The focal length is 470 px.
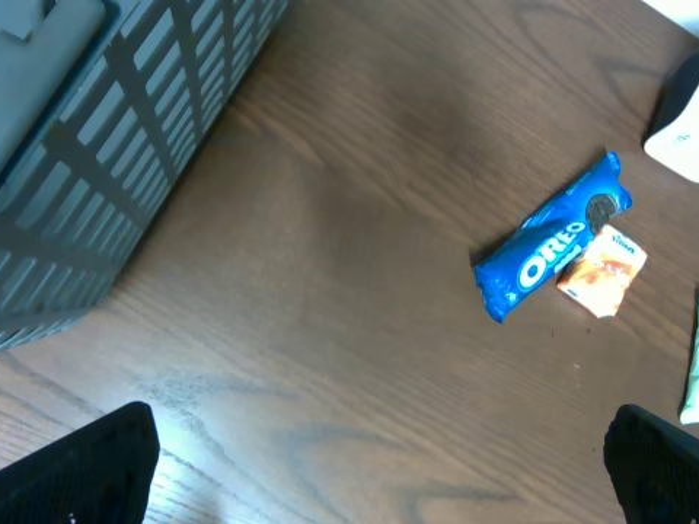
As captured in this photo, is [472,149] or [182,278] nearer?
[182,278]

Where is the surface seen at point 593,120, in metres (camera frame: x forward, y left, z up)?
(0.465, -0.249, 0.145)

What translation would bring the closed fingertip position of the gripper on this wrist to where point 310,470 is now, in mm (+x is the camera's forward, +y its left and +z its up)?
(281, 35, -132)

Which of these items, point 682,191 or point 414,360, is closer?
point 414,360

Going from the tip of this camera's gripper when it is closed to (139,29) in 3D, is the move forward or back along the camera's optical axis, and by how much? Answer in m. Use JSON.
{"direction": "forward", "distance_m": 0.080}

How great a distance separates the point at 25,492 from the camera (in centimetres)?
6.8

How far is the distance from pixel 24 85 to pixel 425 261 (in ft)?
1.058

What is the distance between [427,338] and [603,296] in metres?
0.164

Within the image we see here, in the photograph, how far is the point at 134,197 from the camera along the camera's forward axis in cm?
28.6

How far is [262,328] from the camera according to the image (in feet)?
1.261

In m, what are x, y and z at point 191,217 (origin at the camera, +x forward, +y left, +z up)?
(0.386, 0.126, 0.035)

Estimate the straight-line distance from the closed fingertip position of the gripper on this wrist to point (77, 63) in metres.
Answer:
0.144

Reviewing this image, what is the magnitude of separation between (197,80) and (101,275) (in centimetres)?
14.3

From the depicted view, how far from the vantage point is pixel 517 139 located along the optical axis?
0.447 m

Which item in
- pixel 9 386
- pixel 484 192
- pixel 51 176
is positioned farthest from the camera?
pixel 484 192

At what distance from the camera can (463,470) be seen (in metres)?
0.397

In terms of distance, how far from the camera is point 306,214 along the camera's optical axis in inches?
15.84

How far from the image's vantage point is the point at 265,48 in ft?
1.360

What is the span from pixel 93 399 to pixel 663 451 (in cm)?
37.7

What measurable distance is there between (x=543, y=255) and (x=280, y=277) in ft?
0.735

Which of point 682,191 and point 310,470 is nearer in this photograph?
point 310,470

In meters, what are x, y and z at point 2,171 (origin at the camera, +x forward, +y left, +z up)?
(0.144, 0.102, 0.027)

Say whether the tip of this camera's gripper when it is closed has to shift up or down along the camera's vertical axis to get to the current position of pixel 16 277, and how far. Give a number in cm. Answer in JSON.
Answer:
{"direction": "up", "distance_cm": 2.8}

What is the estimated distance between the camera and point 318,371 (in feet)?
1.271

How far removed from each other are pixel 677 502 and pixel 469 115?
41.3cm

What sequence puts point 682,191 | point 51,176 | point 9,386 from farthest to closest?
point 682,191 > point 9,386 > point 51,176

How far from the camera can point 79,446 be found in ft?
0.260
